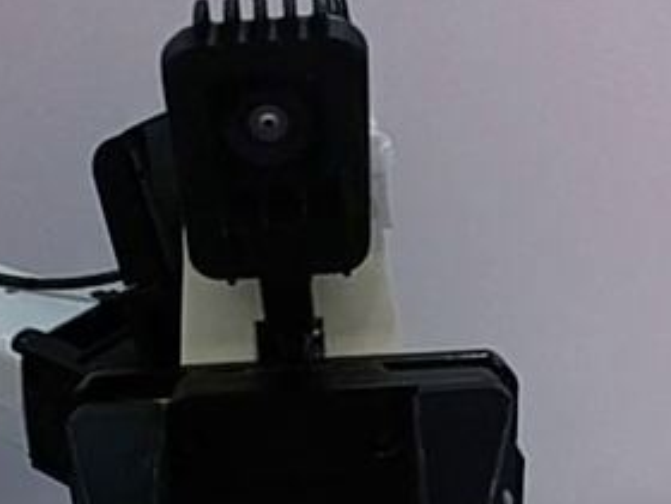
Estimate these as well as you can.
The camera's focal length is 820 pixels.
Looking at this photo, would you say pixel (260, 457) is nearer to the camera than pixel (15, 236)? (yes/no)
yes
Checking: how far is pixel (626, 402) from my camera right now?
71.4 cm
Which of pixel (276, 414) and pixel (624, 495) is at the greater distance from the camera?
pixel (624, 495)
I'd like the distance from the camera to pixel (20, 73).
58.0 cm
Range to pixel (425, 387)?
16.1 cm
Any idea how far pixel (15, 236) is from pixel (260, 457)?
50.7 cm
